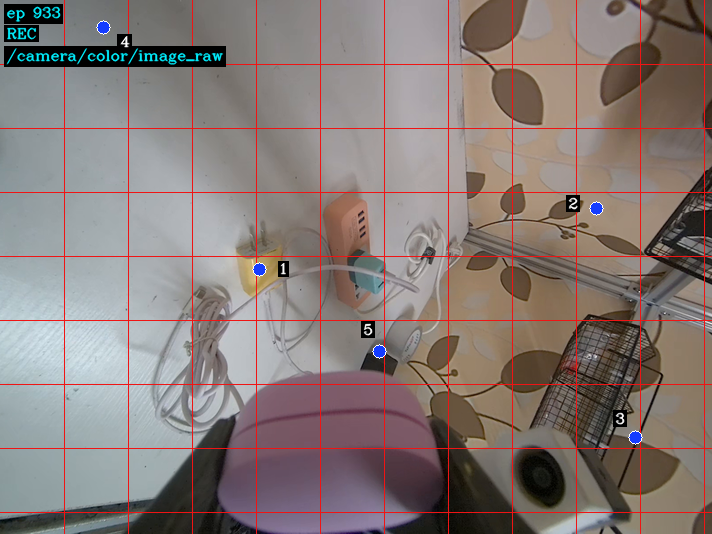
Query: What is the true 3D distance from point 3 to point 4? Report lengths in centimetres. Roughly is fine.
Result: 94 cm
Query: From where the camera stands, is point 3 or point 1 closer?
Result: point 1
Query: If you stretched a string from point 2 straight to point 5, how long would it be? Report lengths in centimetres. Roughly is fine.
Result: 51 cm
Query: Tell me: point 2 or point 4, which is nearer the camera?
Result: point 4
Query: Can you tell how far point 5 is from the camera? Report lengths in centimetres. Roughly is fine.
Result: 65 cm
